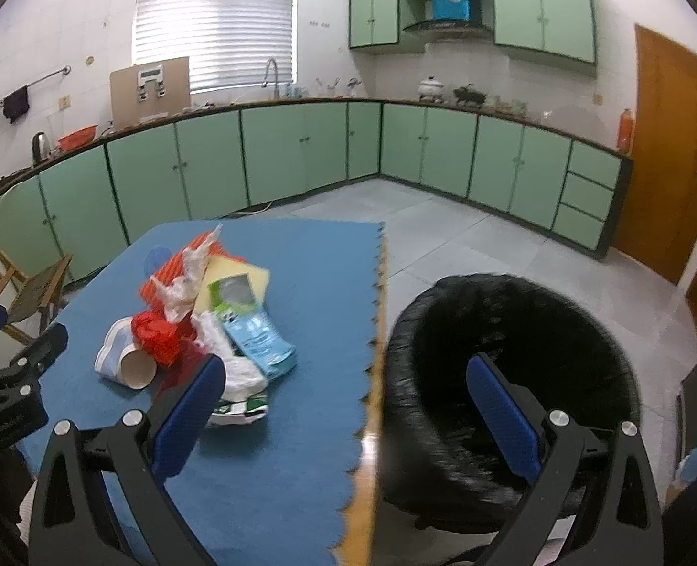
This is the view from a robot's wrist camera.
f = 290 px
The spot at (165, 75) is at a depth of 120 cm.
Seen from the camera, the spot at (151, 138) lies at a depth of 123 cm.
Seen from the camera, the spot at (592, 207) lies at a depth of 139 cm.
